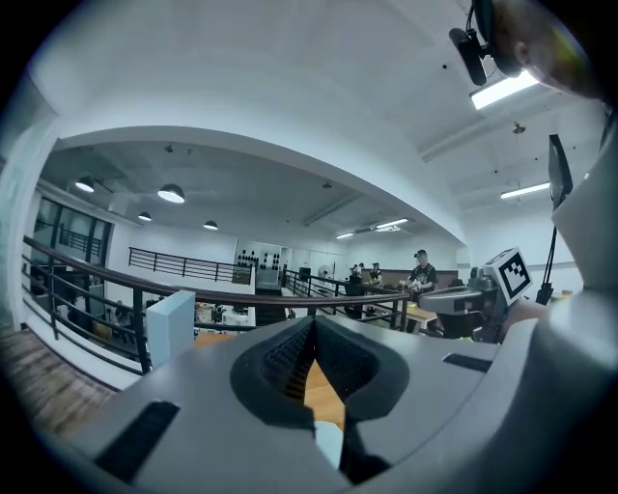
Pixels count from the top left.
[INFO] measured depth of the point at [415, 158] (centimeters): 197
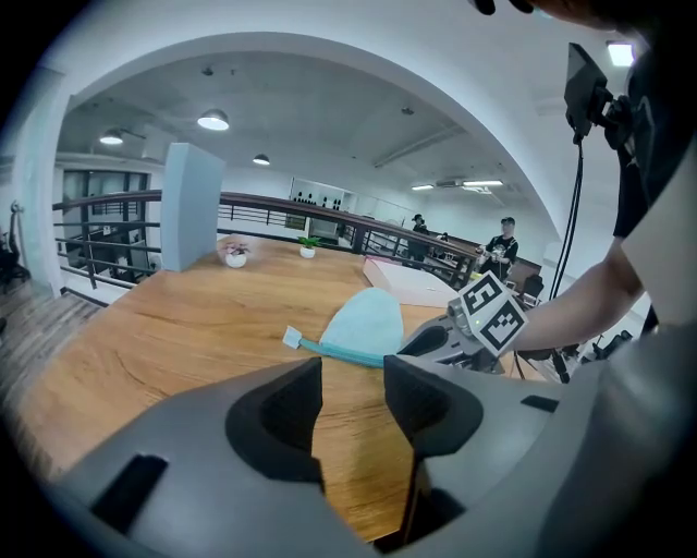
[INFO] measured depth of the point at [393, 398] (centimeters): 8
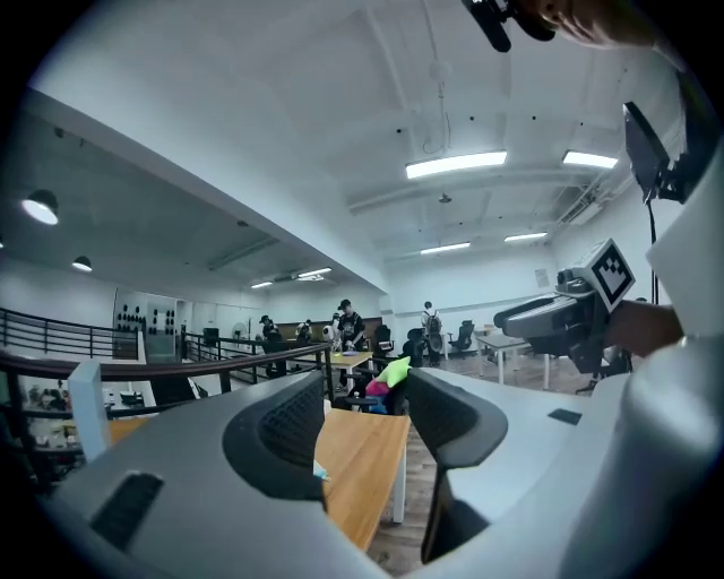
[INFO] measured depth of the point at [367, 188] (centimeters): 278
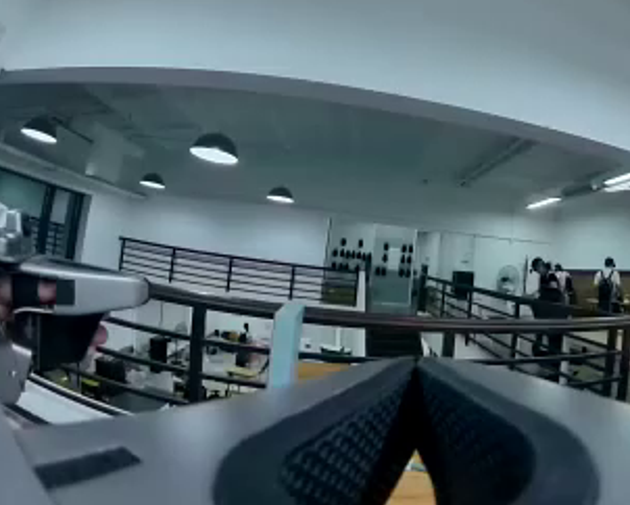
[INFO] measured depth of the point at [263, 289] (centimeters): 664
